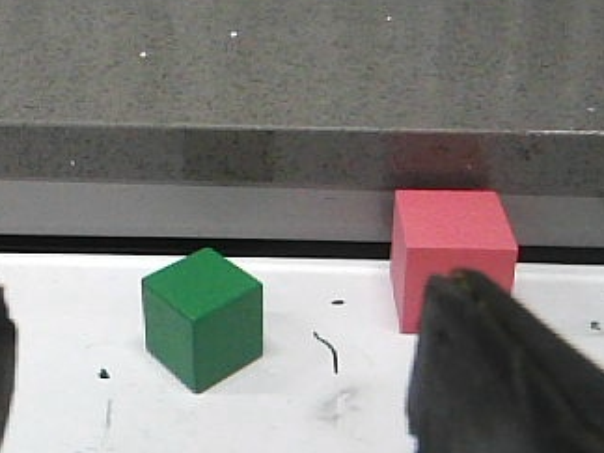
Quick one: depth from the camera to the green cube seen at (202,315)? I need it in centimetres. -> About 46.6cm.
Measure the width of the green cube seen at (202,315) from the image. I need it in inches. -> Probably around 2.5in.
